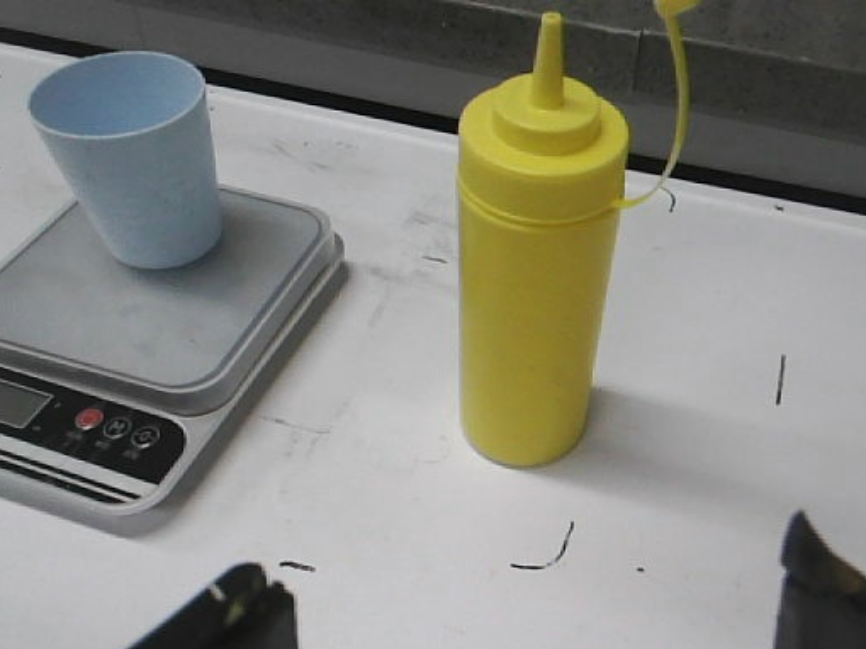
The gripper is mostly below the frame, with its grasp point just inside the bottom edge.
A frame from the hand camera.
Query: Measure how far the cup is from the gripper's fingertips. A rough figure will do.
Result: approximately 39 cm
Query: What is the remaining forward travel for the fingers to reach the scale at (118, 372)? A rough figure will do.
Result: approximately 26 cm
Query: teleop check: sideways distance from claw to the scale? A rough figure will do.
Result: left 18 cm
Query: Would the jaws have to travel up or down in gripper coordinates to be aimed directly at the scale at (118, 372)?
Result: down
